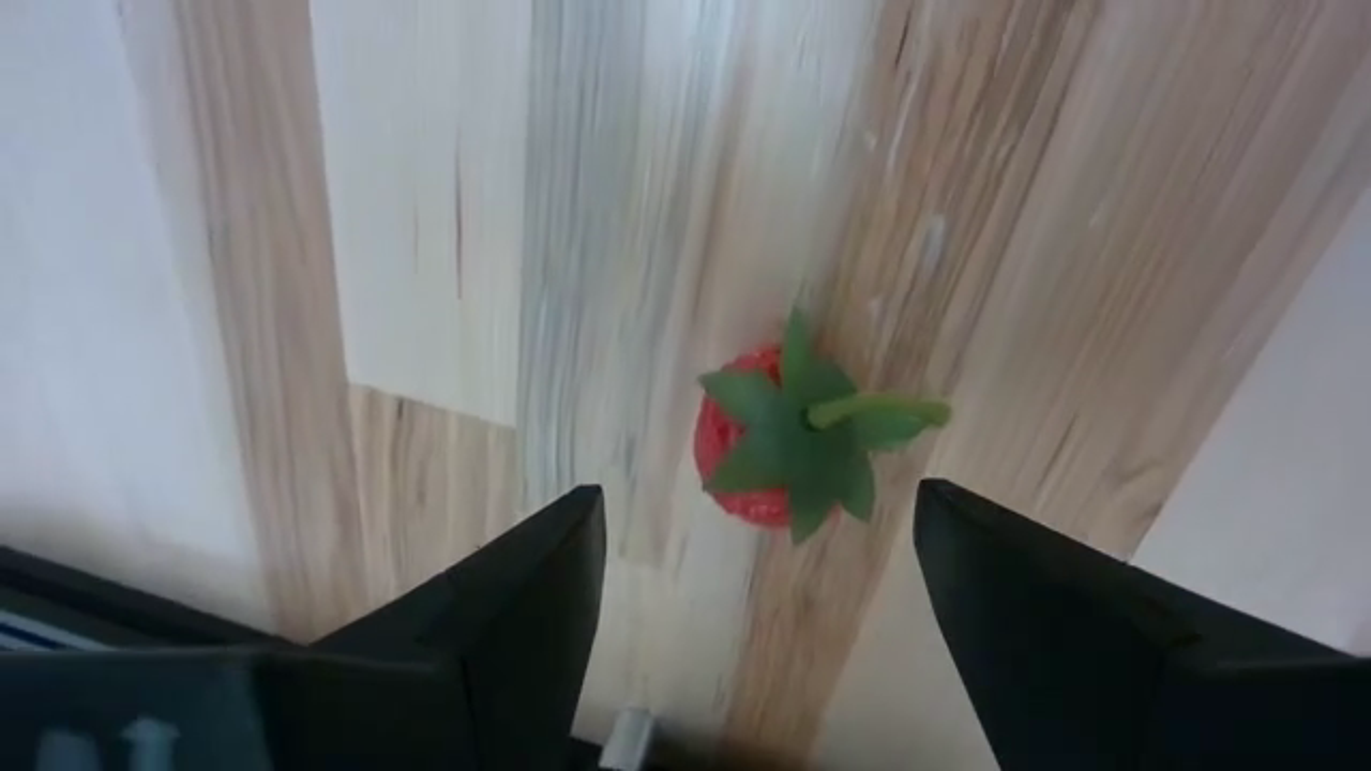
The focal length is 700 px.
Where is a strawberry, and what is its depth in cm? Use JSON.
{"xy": [793, 431], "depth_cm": 11.3}
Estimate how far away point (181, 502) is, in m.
0.201
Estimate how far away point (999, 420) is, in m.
0.132
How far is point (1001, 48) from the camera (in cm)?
10.4
